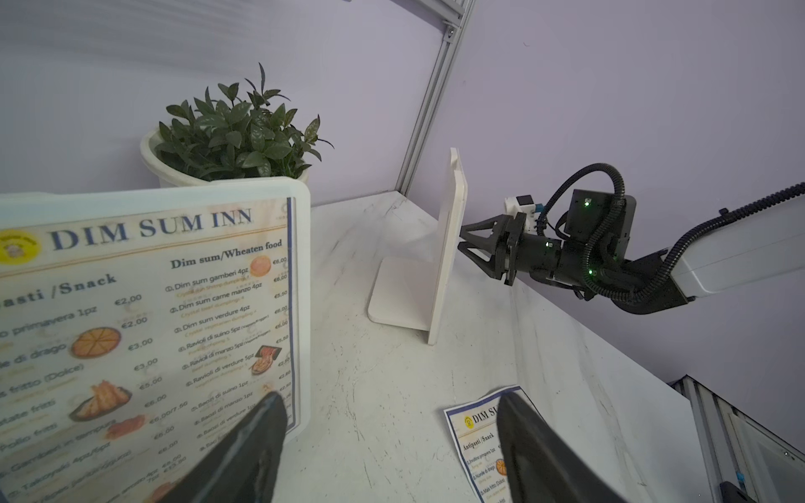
Q: to reach the white stand at (406, 301) do the jaws go right? (yes/no)
A: Yes
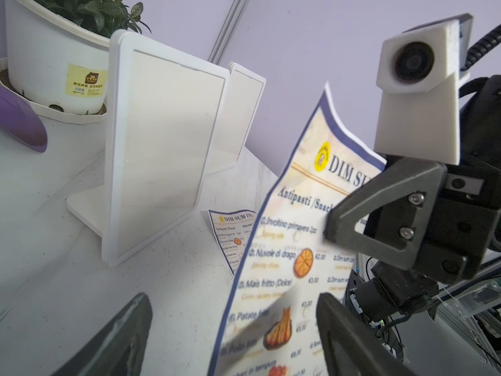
Q: to reach the potted plant at (59, 33) do the jaws go right? (yes/no)
A: No
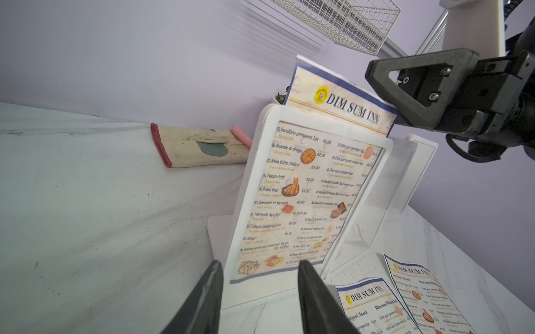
Q: to reach the menu at (318, 168) do the jaws go right? (yes/no)
A: Yes
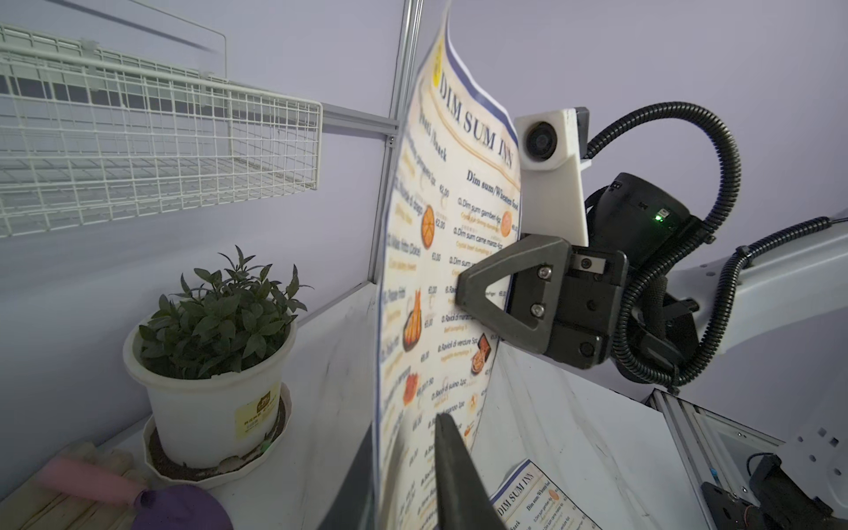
Q: to reach the menus at (452, 210) do the jaws go right? (yes/no)
A: Yes
